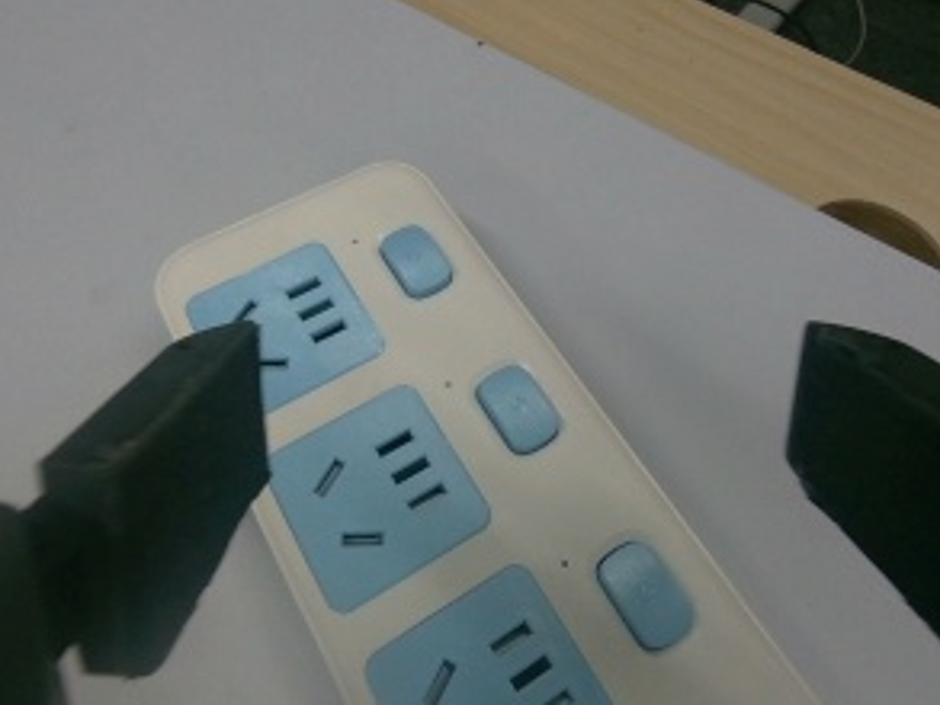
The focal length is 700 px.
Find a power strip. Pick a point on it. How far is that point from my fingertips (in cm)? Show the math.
Where the fingertips would meet: at (519, 360), depth ~ 11.2 cm
Power strip: at (505, 578), depth ~ 12.7 cm
Forward = object depth - fingertip depth = 12.7 - 11.2 = 1.5 cm
Right of the fingertips ~ -0.1 cm
Down from the fingertips ~ 4.1 cm
Straight-line distance = sqrt(forward**2 + right**2 + down**2) = sqrt(1.5**2 + (-0.1)**2 + 4.1**2) = 4.4 cm
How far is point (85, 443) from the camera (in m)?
0.068
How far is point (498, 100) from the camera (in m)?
0.229
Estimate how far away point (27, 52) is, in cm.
23.5
